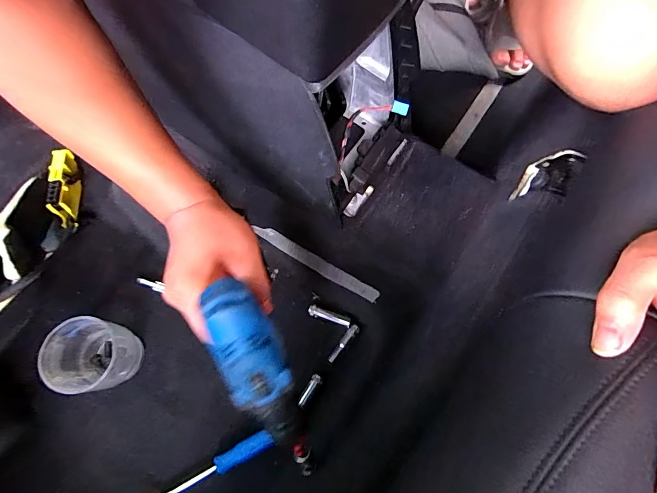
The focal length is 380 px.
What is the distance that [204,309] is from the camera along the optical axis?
28.3 cm

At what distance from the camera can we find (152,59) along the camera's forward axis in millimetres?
412

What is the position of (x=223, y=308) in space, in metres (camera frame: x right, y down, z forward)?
(-0.076, 0.045, 0.275)

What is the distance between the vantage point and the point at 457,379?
11.48 inches

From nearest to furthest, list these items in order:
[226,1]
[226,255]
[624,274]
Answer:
[624,274]
[226,1]
[226,255]

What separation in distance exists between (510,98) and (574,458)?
0.698 m

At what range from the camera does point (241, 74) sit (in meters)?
0.349

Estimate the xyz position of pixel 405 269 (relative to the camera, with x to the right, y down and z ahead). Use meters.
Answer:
(0.097, 0.029, 0.476)

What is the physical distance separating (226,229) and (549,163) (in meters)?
0.396

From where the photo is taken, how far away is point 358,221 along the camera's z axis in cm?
49.0

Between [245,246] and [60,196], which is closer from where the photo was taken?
[245,246]

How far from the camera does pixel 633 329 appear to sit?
8.29 inches

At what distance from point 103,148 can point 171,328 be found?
327 millimetres

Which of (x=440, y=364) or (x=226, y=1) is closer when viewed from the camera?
(x=226, y=1)

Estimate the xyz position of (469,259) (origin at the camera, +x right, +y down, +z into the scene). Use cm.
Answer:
(16.8, 1.6, 45.0)

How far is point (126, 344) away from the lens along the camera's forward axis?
0.511 m

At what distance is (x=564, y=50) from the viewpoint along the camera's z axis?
0.329 meters

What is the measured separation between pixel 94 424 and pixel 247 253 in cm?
38.2

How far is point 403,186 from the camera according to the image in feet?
1.648

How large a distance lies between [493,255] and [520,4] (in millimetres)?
253

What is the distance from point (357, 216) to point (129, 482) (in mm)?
462

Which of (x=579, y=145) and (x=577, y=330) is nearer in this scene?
(x=577, y=330)

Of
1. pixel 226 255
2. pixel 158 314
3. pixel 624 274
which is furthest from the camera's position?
pixel 158 314
